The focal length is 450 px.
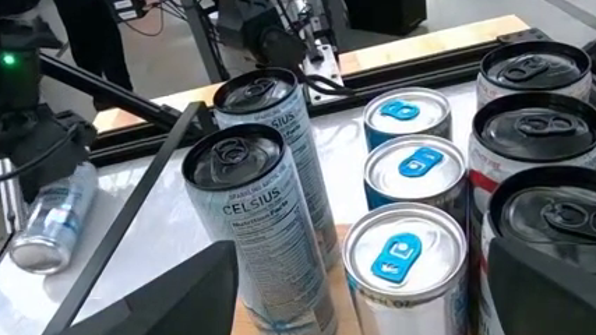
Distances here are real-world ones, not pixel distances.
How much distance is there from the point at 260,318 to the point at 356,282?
4.55 inches

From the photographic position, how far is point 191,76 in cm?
266.0

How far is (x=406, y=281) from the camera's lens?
17.8 cm

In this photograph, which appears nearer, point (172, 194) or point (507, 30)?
point (172, 194)

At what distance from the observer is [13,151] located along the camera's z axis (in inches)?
18.12

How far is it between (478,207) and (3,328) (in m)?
0.48

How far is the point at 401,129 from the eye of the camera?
263 millimetres

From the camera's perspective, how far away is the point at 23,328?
457 mm

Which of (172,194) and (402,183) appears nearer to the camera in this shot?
(402,183)

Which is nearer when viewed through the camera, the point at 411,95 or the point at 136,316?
the point at 136,316

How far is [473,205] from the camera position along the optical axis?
22.1 centimetres

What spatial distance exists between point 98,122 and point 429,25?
7.316 feet

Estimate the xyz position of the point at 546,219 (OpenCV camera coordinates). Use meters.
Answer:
(0.090, 0.019, 0.158)

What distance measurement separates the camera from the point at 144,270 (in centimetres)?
48.6

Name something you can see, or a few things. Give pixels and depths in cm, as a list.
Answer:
- standing cans (411, 332): 19.0 cm

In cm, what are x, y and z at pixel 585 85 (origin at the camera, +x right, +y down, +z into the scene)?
(14.8, -4.2, 22.6)

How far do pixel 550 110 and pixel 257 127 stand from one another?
146mm

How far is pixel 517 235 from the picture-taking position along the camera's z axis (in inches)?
6.24
